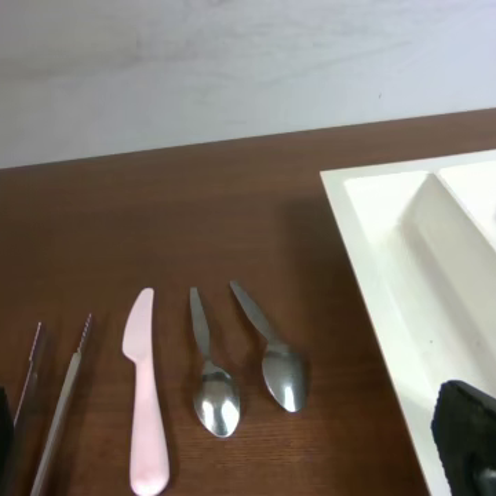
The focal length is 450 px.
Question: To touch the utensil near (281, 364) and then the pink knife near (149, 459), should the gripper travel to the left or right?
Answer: Left

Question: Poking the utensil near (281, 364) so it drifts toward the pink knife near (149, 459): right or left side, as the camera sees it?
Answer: Right

